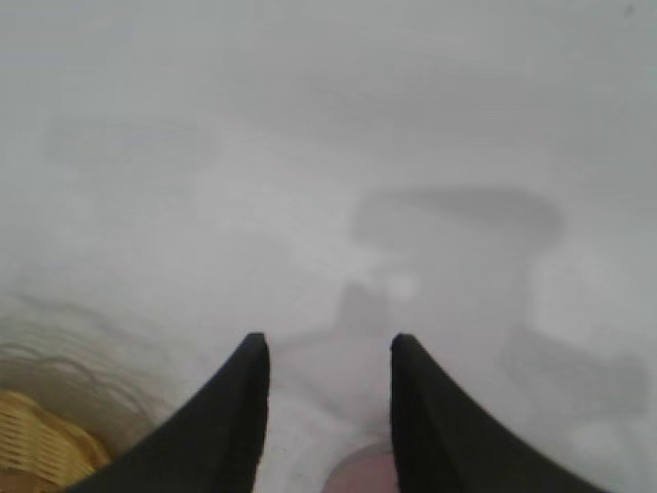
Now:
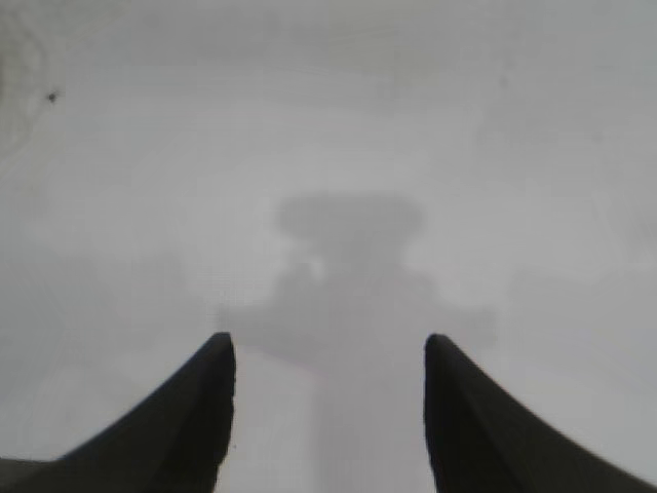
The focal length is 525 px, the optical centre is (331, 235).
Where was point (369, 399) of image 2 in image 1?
out of view
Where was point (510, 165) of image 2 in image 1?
out of view
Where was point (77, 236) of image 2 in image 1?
out of view
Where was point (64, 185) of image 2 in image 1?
out of view
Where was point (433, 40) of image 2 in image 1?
out of view
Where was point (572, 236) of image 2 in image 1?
out of view
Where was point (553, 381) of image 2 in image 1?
out of view
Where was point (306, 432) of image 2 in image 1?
out of view
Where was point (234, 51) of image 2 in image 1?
out of view
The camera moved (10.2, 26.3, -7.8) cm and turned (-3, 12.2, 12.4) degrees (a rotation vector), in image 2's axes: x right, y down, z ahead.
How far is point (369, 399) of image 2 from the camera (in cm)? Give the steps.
Same point in image 1: out of view, so can't triangulate
Estimated depth: about 30.8 cm
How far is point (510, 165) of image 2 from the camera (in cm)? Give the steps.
Same point in image 1: out of view, so can't triangulate
Estimated depth: about 30.7 cm
